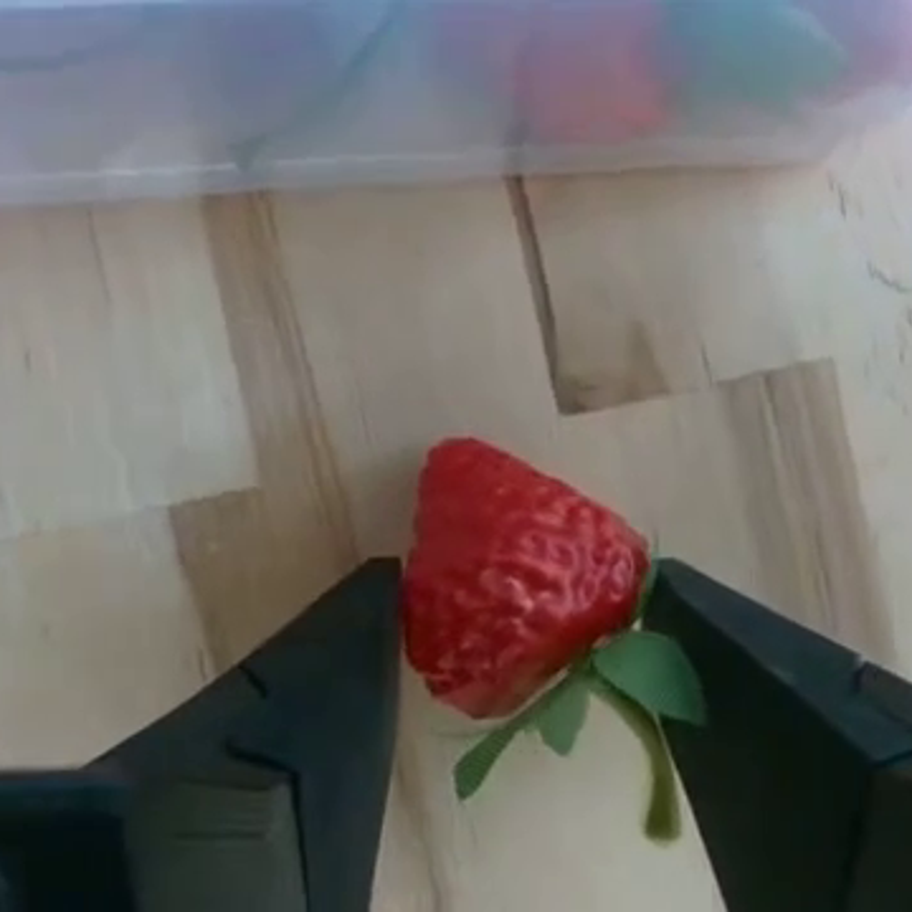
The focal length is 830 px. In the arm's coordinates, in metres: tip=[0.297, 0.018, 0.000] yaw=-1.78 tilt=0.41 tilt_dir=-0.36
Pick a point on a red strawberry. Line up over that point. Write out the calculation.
Red strawberry: pixel (520, 601)
Where the gripper would land: (545, 594)
Gap right in the image ≈ -0.005 m
Gap up in the image ≈ 0.000 m
Image right, in the arm's axes = (cos(yaw), sin(yaw)) = (cos(-1.78), sin(-1.78)) = (-0.208, -0.978)
Image up, in the arm's axes = (-sin(yaw), cos(yaw)) = (0.978, -0.208)
Move = gap right × image right + gap up × image up = -0.005 × (-0.208, -0.978) + 0.000 × (0.978, -0.208) = (0.001, 0.005) m
Target = tip + move = (0.297, 0.018) + (0.001, 0.005) = (0.298, 0.023) m
Length of the move = √(0.001² + 0.005²) = 0.005 m
Already lined up (within 0.02 m)? 0.005 < 0.02, so yes
